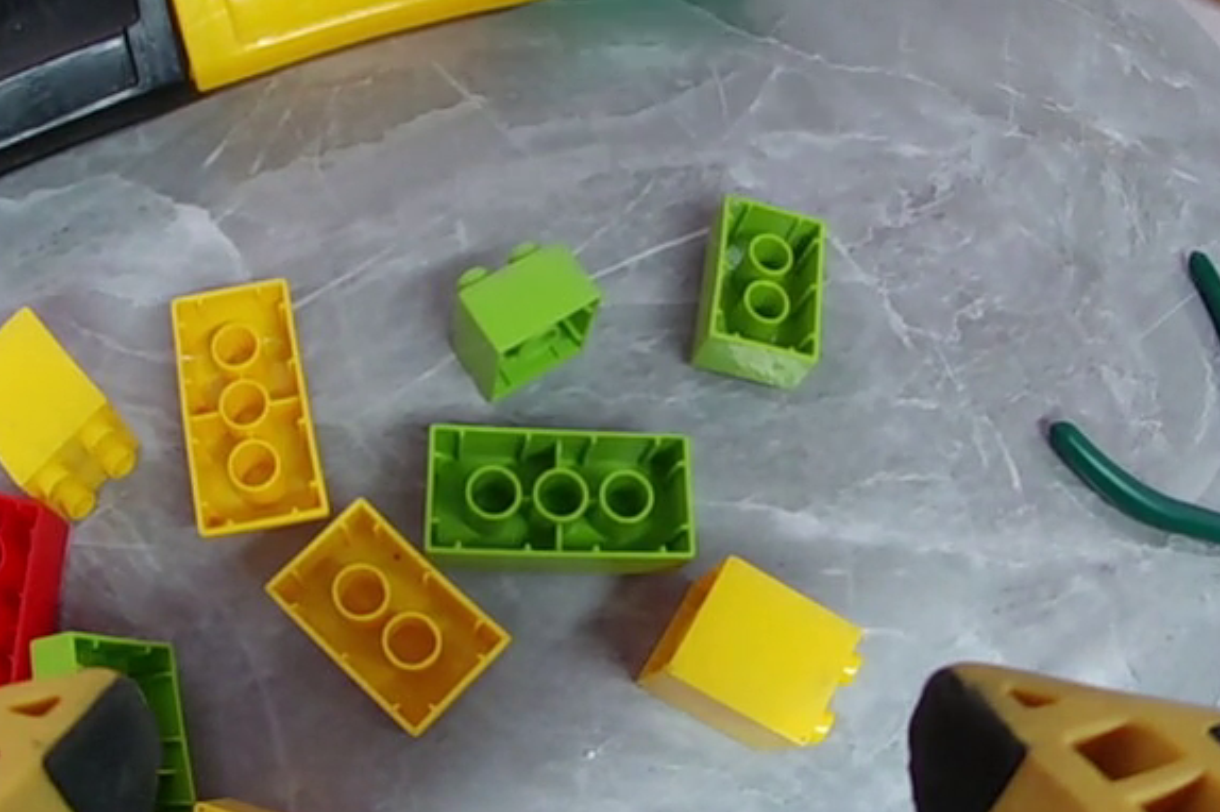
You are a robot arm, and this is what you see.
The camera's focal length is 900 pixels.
### Answer right or left: where is the yellow block located at (52, 428) relative to the long green brick located at (519, 496) in the photo?
left

### Would you say the long green brick located at (519, 496) is wider than 1.7 cm?
yes

